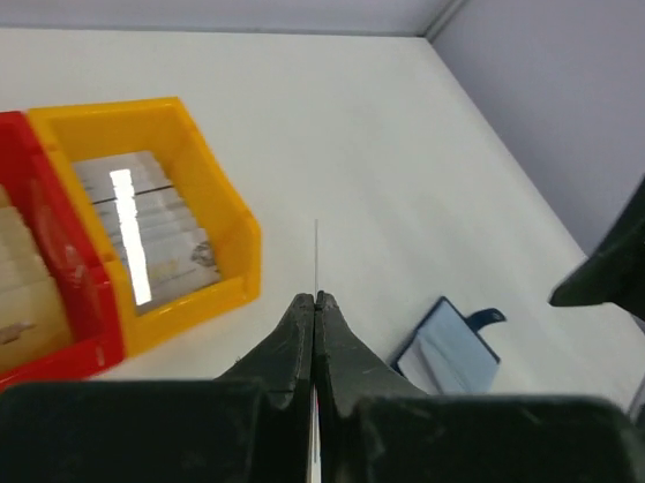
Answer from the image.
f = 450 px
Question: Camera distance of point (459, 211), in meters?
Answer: Approximately 0.658 m

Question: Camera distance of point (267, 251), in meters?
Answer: Approximately 0.447 m

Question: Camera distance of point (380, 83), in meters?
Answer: Approximately 0.724 m

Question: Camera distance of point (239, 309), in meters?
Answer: Approximately 0.400 m

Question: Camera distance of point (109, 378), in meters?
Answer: Approximately 0.318 m

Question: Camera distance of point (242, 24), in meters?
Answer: Approximately 0.609 m

